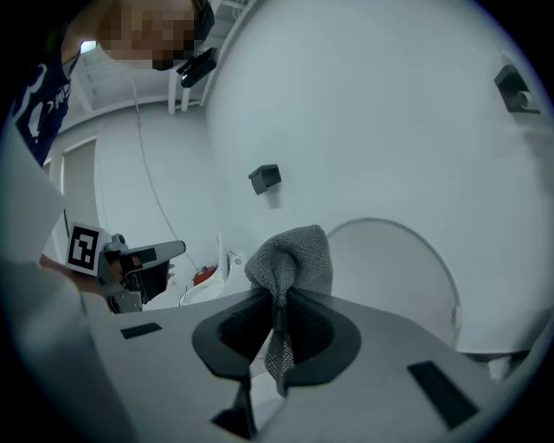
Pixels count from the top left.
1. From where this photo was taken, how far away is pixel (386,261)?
16.9 cm.
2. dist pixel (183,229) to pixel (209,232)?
34.4 cm.
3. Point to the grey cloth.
(290,260)
